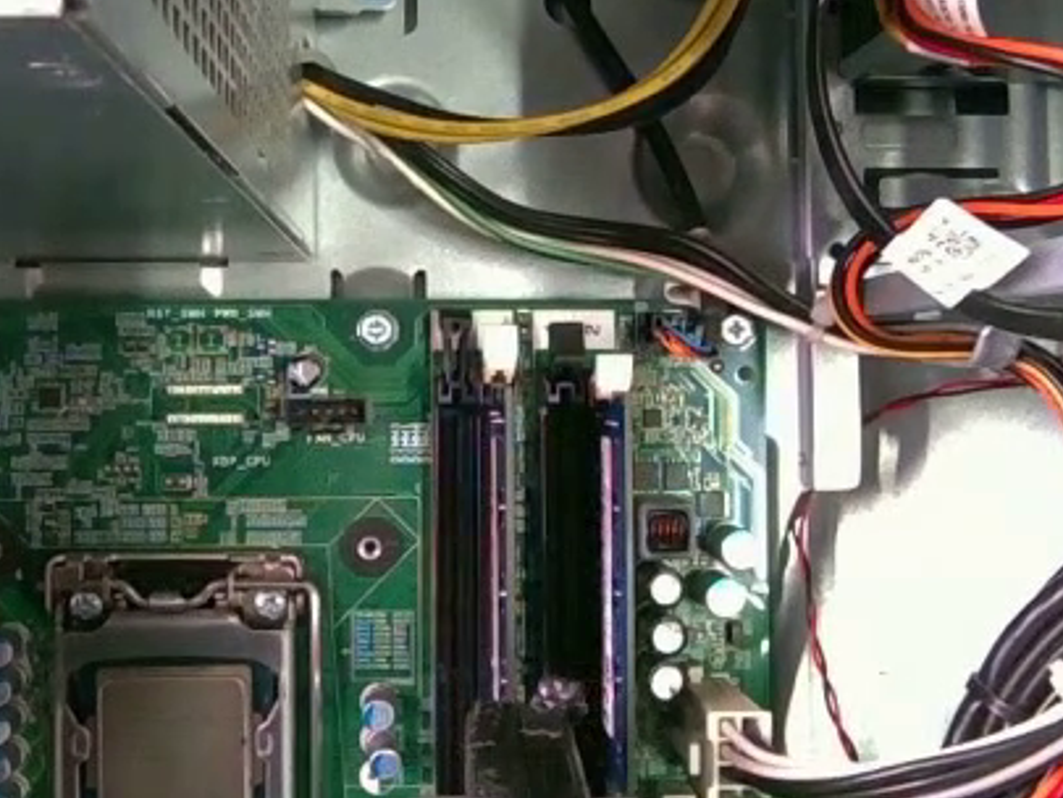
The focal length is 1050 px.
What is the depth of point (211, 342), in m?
0.209
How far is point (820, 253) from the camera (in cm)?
21.9
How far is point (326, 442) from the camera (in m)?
0.209
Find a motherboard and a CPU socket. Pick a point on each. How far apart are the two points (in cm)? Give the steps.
Motherboard: at (19, 599), depth ≈ 20.5 cm
CPU socket: at (182, 694), depth ≈ 20.0 cm
Gap across the image ≈ 3.8 cm
Depth gap = 20.5 - 20.0 = 0.5 cm
Distance = √(gap across the image² + depth gap²) = √(3.8² + 0.5²) = 3.8 cm
